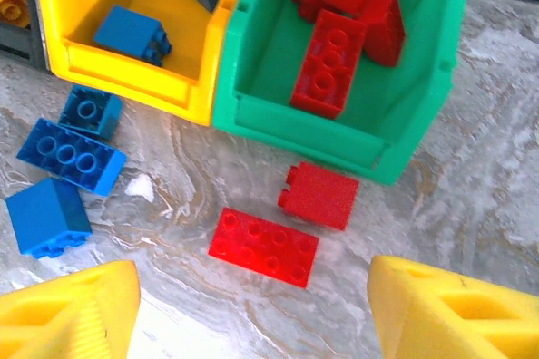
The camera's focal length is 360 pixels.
Prompt: To slide the small blue brick near (50, 222) toward the blue lego near (134, 34), which way should I push it, right or left, from the camera's view?
[A] right [B] left
Response: [A] right

Prompt: If a hook dragged the blue lego near (134, 34) horizontally until it lined up with the picture's centre, would it move right or left?
[A] left [B] right
Response: [B] right

Prompt: Taking the top-left corner as the origin, which would have the minimum y pixel coordinate, the blue lego near (134, 34) or the small blue brick near (50, 222)?
[A] the small blue brick [B] the blue lego
Response: [B] the blue lego

Prompt: Swinging the camera to the left, is the small blue brick near (50, 222) lost from view later or earlier than the middle of the current shot?
[A] later [B] earlier
Response: [A] later

